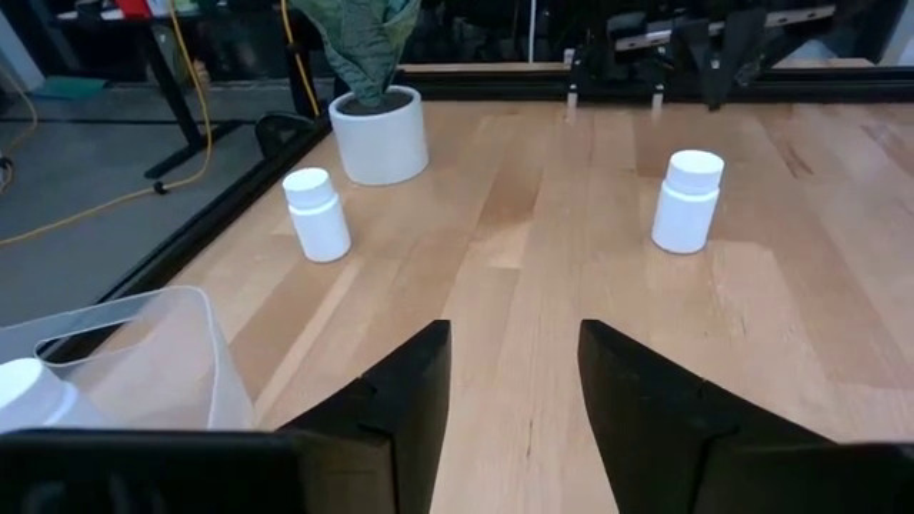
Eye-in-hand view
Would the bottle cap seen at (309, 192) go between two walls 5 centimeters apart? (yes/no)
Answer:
yes
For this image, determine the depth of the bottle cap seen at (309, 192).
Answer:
34.6 centimeters
